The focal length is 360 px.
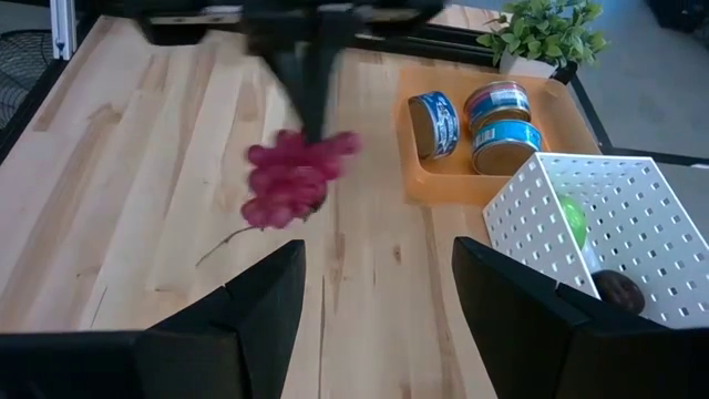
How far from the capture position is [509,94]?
46.9 cm

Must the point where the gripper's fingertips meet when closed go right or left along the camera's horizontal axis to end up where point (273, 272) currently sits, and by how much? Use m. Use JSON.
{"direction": "left", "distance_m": 0.029}

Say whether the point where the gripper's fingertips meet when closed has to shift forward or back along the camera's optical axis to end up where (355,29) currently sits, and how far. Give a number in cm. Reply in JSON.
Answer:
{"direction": "forward", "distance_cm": 10.8}

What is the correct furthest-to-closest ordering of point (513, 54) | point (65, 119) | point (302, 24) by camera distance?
1. point (513, 54)
2. point (65, 119)
3. point (302, 24)

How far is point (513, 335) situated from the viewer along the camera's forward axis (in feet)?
0.246

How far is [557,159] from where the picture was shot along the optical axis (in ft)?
1.208

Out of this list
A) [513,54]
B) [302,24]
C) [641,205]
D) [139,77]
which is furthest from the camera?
[513,54]

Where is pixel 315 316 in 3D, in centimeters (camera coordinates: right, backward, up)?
(-3.8, -36.2, -12.0)

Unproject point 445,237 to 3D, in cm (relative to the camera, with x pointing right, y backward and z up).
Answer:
(11.1, -43.3, -4.9)

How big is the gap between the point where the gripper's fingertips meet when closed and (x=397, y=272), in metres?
0.302

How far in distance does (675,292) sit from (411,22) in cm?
37.0

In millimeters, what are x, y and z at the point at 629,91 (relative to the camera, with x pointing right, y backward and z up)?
(1692, -2178, 642)

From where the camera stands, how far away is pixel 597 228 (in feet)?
1.454

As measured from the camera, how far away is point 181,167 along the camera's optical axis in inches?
16.86

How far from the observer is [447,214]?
45.2 centimetres

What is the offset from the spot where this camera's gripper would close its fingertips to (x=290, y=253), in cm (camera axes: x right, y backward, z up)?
(-2.6, 1.7, 0.4)

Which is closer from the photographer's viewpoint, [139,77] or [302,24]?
[302,24]

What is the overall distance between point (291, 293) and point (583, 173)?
0.410 meters

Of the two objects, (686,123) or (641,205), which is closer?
(641,205)

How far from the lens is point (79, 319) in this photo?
0.326 meters

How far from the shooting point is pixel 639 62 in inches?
93.47

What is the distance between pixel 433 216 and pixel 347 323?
0.170 m

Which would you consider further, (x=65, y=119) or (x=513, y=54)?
(x=513, y=54)

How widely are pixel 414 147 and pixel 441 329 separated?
198 millimetres

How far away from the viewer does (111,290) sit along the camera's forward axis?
344 mm

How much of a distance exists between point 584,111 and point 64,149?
2323 millimetres

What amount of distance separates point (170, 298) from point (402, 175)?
11.86 inches
